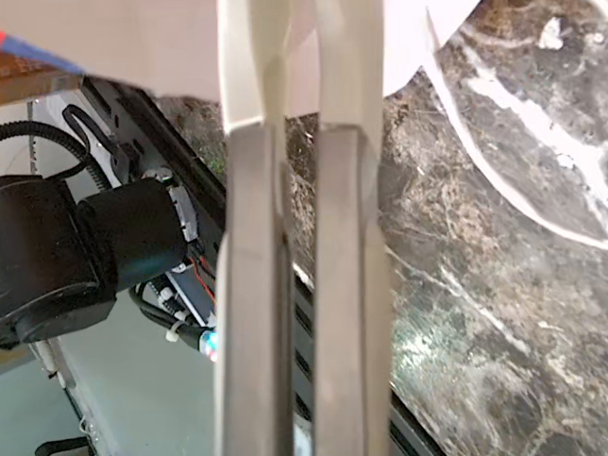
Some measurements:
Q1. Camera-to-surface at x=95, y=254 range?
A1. 381 millimeters

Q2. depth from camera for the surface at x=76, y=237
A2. 368 millimeters

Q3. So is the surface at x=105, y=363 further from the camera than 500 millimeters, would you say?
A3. yes

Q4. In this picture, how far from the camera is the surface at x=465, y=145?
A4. 245 millimeters

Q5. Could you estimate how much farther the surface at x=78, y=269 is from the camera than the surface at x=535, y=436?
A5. 92 millimeters

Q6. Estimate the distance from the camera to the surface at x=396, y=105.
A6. 267 millimeters

